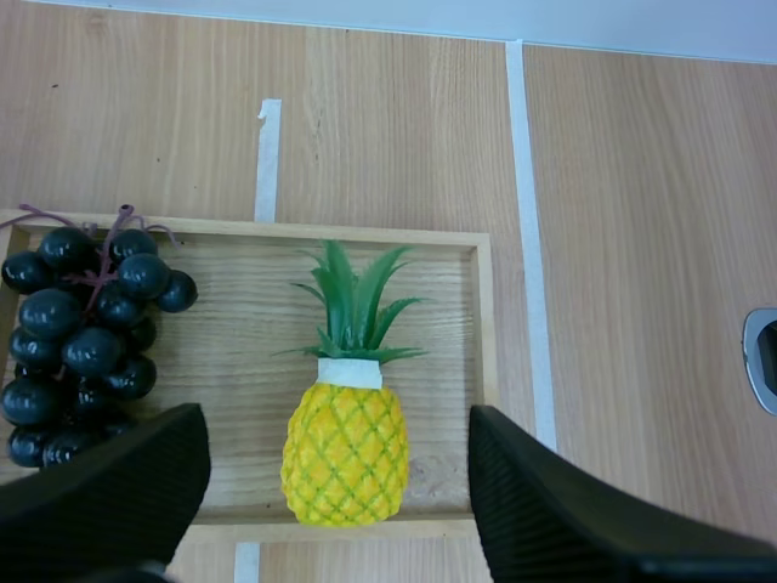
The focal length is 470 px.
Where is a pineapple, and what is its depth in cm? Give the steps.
Position in the image: (346, 450)
Endpoints: (344, 526), (362, 274)
Apparent span = √((362 - 344)² + (526 - 274)²) = 253 px
Actual span ≈ 11.0 cm
Depth = focal length × actual span / apparent span = 470 × 11.0 / 253 = 20.4 cm
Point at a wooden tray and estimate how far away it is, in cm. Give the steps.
Position in the image: (214, 349)
Endpoints: (309, 539), (324, 227)
Apparent span = √((324 - 309)² + (539 - 227)²) = 312 px
Actual span ≈ 15.8 cm
Depth = focal length × actual span / apparent span = 470 × 15.8 / 312 = 23.8 cm
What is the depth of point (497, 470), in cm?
9.2
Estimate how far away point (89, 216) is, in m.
0.24
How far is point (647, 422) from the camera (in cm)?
28.0
